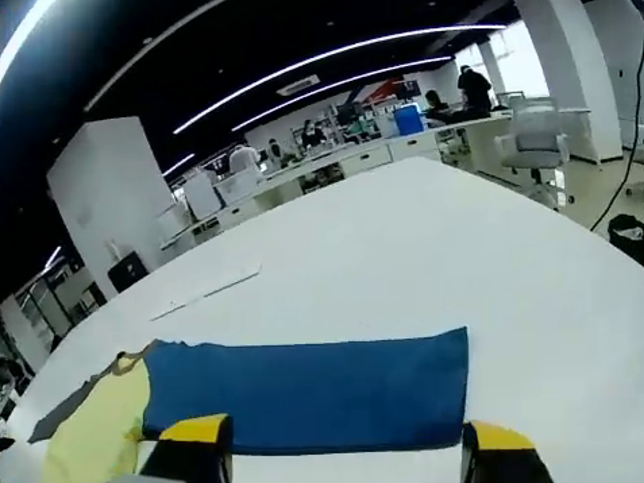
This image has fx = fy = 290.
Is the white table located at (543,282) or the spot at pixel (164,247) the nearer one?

the white table located at (543,282)

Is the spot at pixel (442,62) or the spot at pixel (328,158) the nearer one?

the spot at pixel (328,158)

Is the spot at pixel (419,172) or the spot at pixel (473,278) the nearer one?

the spot at pixel (473,278)

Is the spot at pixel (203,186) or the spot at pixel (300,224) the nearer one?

the spot at pixel (300,224)

